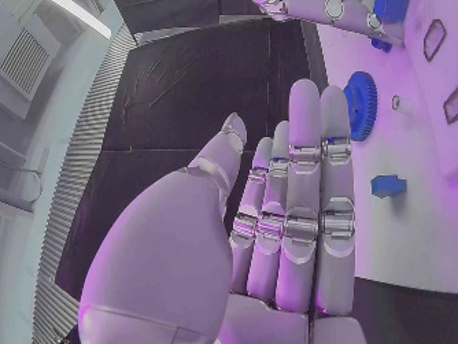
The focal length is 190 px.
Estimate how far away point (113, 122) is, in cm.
130.1
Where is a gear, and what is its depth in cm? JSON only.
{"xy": [361, 104], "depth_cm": 13.3}
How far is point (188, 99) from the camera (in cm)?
103.5
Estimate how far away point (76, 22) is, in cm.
171.6
